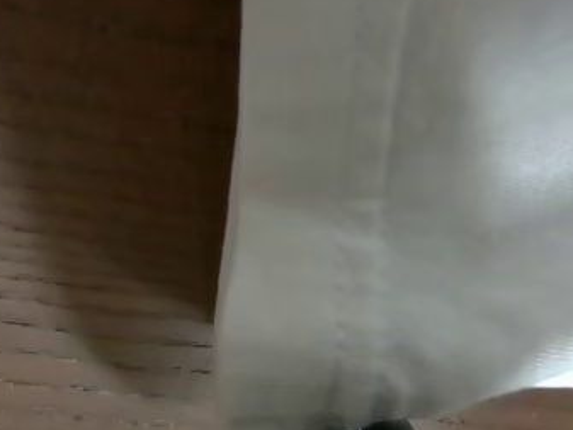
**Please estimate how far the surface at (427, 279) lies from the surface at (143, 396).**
Somewhere around 5.3 centimetres.

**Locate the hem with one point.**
(323, 262)

